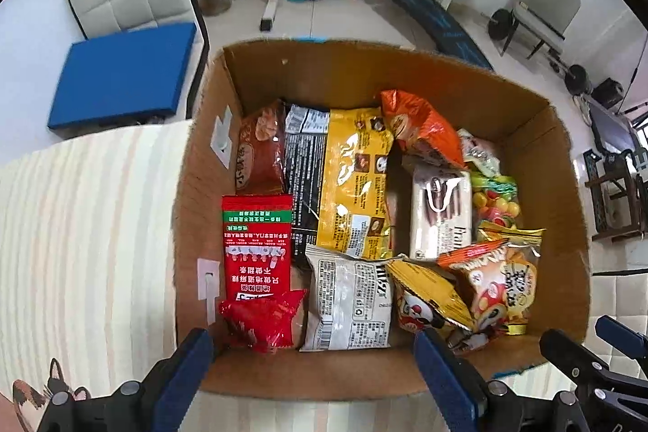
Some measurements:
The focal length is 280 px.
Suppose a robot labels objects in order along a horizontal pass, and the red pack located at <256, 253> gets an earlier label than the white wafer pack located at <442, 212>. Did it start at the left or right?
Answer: left
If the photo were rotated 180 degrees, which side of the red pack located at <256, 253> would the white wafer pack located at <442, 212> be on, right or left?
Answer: left
